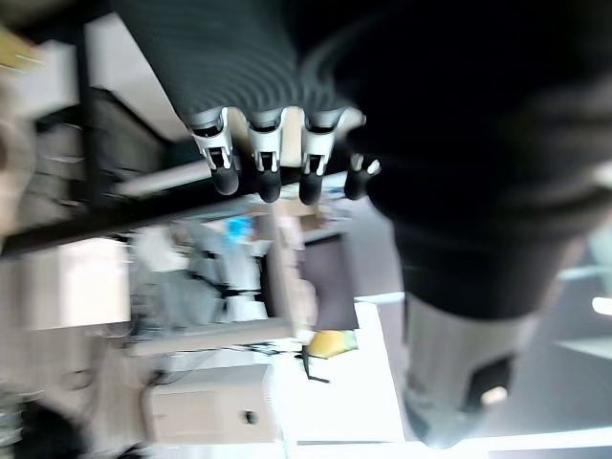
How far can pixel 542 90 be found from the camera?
0.035 metres

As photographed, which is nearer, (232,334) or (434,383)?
(434,383)

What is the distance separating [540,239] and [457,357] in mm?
63

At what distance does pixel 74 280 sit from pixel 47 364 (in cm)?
23.0

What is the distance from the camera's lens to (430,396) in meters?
0.112

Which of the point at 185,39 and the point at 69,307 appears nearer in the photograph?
the point at 185,39

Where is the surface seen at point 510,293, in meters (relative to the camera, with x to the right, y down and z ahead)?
(0.049, 0.012, 0.075)

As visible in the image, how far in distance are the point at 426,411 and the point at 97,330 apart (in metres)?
1.110

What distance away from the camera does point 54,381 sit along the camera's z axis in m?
0.769

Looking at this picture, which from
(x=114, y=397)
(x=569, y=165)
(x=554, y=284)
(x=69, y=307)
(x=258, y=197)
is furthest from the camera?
(x=114, y=397)

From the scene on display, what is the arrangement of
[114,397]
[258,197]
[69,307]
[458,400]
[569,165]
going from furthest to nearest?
[114,397]
[69,307]
[258,197]
[458,400]
[569,165]

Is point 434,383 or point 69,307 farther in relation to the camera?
point 69,307

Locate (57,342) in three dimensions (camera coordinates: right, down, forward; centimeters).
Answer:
(-68.2, 25.7, 79.2)

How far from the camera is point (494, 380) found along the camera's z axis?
97mm

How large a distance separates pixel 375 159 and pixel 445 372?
3.24 inches

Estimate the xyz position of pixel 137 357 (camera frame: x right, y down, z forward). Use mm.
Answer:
(-618, 388, 1046)

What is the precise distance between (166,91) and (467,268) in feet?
0.239

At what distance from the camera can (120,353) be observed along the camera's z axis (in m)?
0.980

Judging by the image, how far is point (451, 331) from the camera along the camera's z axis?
9.0 cm

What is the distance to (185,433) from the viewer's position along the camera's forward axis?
1120 mm

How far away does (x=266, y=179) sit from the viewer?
0.480 ft

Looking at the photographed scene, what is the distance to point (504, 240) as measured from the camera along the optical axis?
0.152 ft

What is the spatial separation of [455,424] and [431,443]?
0.071ft
